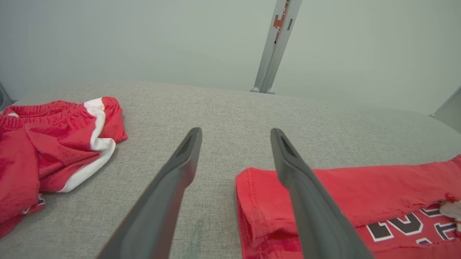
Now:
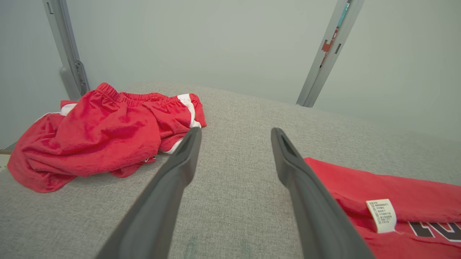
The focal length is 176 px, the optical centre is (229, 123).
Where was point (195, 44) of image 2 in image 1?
[129, 28]
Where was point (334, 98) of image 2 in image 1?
[291, 77]
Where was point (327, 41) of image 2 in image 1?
[278, 17]
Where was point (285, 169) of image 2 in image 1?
on the gripper
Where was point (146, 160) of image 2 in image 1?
[26, 211]
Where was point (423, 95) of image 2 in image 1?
[373, 67]
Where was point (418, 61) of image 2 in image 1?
[368, 32]
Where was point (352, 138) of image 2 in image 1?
[305, 126]
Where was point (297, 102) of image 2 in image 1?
[255, 85]
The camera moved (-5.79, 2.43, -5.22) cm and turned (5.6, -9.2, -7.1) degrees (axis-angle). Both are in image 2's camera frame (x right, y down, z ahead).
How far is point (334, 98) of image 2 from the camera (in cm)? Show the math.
Match in image 1: (291, 77)
Lens distortion: small
Without the rotation = (291, 77) rotated by (-5.6, 9.2, 7.1) degrees = (328, 102)
Parallax in x = 328 - 334 = -6 px, too small to triangulate
Depth by eye ~ 71.8 cm
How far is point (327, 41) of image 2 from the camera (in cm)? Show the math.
Match in image 1: (278, 17)
Lens distortion: small
Without the rotation = (278, 17) rotated by (-5.6, 9.2, 7.1) degrees = (319, 42)
Parallax in x = 319 - 327 = -8 px, too small to triangulate
Depth by eye ~ 61.0 cm
